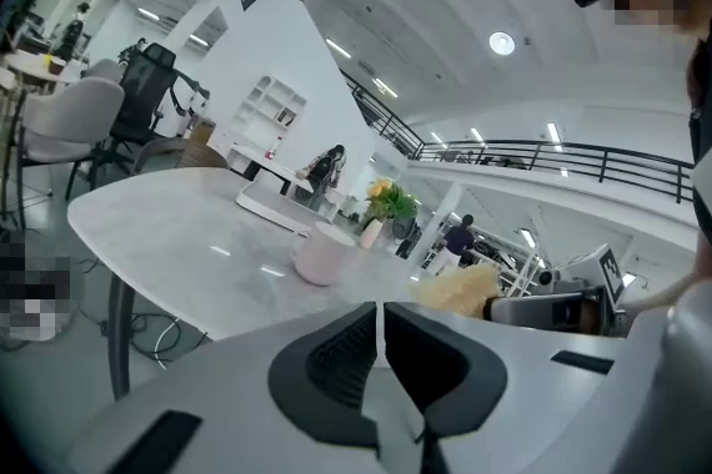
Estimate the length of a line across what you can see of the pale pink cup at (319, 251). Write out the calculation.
Real size ≈ 8.3 cm
Edge pixels: (305, 240), (342, 270)
Size in the image = sqrt((342 - 305)^2 + (270 - 240)^2) = 48 px
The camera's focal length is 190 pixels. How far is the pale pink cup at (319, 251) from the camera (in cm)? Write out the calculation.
Distance = focal length * real size / size in the image = 190 * 8.3 / 48 = 32.9 cm
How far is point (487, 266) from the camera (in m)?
0.15
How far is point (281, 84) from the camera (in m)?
2.72
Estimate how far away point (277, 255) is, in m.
0.32
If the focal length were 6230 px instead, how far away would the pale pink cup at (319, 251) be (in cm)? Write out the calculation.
Distance = focal length * real size / size in the image = 6230 * 8.3 / 48 = 1077.3 cm
